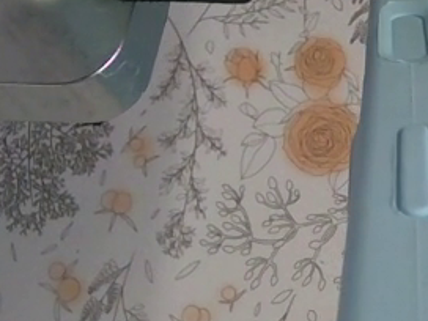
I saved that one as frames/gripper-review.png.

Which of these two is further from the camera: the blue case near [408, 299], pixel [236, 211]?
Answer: pixel [236, 211]
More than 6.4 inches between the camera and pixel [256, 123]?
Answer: yes
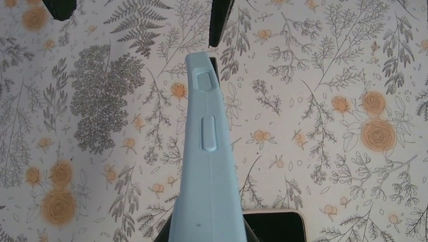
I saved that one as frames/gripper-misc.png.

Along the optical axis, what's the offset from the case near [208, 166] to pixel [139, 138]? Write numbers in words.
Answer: eleven inches
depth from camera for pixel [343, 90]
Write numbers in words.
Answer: thirteen inches
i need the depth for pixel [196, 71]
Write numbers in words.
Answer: five inches
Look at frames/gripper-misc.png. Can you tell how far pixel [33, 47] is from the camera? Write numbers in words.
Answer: fifteen inches
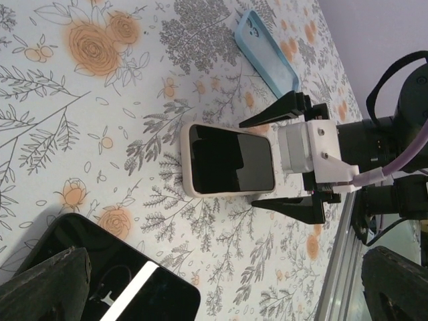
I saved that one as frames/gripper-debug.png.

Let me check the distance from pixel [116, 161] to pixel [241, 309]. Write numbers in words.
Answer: eight inches
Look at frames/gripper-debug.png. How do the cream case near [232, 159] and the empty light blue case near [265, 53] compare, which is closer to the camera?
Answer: the cream case
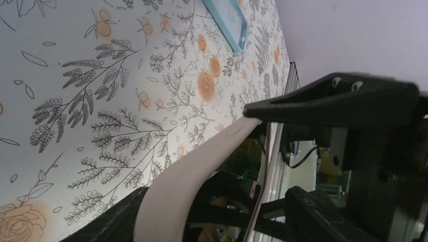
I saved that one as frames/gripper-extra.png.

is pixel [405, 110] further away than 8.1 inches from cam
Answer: no
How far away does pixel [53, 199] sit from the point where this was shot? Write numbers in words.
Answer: five inches
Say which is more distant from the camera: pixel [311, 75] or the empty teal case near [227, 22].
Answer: pixel [311, 75]
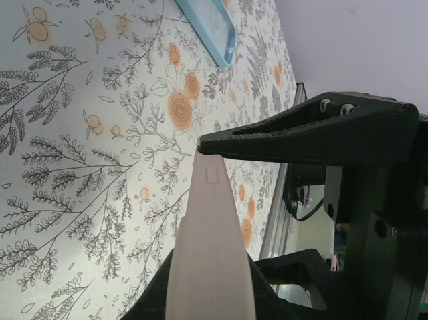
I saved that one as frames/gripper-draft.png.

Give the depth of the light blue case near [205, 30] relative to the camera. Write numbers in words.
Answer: thirteen inches
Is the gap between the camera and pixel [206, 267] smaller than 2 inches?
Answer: no
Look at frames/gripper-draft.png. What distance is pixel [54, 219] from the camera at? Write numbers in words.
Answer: six inches
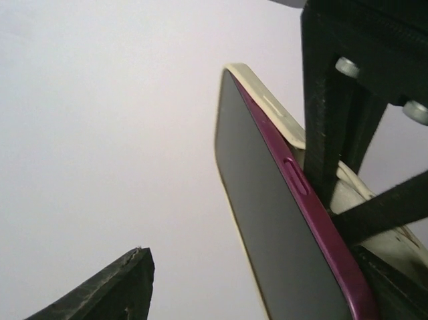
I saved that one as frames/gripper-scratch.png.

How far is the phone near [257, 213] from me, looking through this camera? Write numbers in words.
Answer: five inches
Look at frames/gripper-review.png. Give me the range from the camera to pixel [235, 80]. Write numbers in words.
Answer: fourteen inches
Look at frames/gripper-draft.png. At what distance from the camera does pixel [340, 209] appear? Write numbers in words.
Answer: six inches
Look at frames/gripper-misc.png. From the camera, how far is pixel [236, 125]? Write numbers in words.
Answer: thirteen inches
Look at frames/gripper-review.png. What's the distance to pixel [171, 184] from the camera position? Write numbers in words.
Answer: fourteen inches
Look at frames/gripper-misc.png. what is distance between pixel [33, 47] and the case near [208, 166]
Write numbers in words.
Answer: seventeen inches
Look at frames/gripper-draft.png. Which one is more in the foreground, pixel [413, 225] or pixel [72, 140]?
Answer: pixel [413, 225]
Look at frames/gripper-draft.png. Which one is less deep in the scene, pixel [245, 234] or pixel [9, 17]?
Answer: pixel [9, 17]
